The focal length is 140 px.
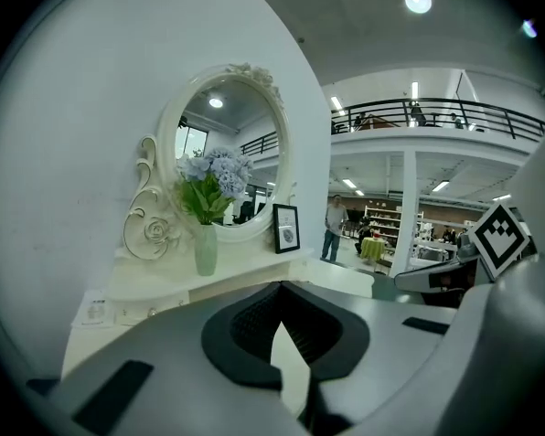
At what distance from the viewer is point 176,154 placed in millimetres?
300

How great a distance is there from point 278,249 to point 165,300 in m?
0.41

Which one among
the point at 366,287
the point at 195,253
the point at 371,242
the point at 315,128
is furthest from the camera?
the point at 371,242

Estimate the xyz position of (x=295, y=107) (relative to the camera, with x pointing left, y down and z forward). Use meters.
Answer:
(-0.125, -0.612, 0.636)

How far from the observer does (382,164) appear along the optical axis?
284.3 cm

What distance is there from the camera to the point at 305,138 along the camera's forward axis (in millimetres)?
743

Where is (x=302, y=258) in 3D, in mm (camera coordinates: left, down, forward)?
(-129, 176, 582)

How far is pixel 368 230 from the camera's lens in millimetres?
4189

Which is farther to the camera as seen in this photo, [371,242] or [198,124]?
[371,242]

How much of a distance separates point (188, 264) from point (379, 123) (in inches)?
146.68

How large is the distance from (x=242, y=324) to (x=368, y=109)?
4.11 metres

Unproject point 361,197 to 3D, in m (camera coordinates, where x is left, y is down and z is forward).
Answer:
(-3.626, -0.819, 5.005)

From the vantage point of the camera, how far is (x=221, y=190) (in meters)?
0.23

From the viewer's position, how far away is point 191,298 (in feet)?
1.09

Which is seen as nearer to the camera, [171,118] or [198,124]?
[171,118]

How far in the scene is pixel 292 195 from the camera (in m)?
0.66

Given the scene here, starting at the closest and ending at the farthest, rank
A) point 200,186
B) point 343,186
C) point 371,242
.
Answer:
point 200,186 < point 371,242 < point 343,186

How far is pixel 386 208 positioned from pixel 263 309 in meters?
6.22

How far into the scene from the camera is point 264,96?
474 millimetres

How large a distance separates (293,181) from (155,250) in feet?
1.95

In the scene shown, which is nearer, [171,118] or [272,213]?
[171,118]

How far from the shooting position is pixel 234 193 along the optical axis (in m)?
0.23

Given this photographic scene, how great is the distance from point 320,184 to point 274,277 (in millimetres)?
761
